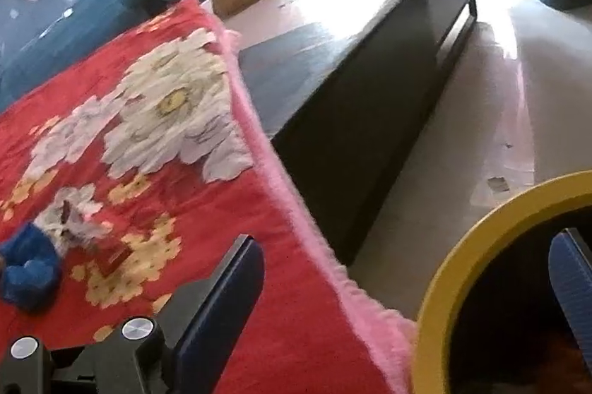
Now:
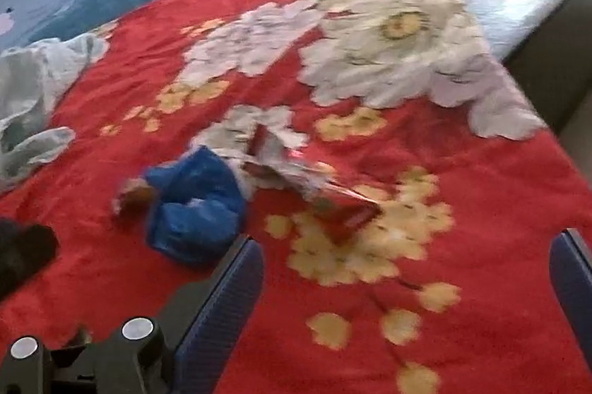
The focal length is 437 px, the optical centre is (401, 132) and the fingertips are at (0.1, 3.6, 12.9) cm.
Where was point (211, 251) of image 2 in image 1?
[39, 296]
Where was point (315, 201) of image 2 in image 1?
[88, 248]
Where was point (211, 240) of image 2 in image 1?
[37, 287]
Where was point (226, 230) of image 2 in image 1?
[45, 279]
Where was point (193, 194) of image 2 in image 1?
[27, 258]
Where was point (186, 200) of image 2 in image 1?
[22, 262]
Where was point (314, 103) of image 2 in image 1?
[109, 177]
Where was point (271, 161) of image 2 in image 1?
[71, 225]
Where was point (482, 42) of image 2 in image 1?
[221, 105]
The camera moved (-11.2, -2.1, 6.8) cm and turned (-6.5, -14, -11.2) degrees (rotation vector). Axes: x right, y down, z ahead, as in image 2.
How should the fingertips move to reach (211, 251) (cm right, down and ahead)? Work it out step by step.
In image 1: (39, 296)
Lens distortion: too large to triangulate
Depth by eye: about 21.4 cm
Right of the camera: about -10.3 cm
Down from the camera: about 6.5 cm
Offset = (right, down, depth) - fingertips = (-10.3, 6.5, 21.4) - (0.1, 3.6, 12.9) = (-10.4, 2.9, 8.5) cm
If I closed now, would that point be between the fingertips? no
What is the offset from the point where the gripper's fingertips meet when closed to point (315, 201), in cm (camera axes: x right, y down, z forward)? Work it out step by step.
In image 1: (88, 248)
Lens distortion: too large to triangulate
Depth by eye: about 21.2 cm
Right of the camera = (x - centre x) * depth / focal length = (315 - 401) * 21.2 / 437 = -4.2 cm
Down from the camera = (y - centre y) * depth / focal length = (201 - 132) * 21.2 / 437 = 3.3 cm
Offset = (right, down, depth) - fingertips = (-4.2, 3.3, 21.2) - (0.1, 3.6, 12.9) = (-4.3, -0.3, 8.3) cm
If I closed now, would that point be between the fingertips? no
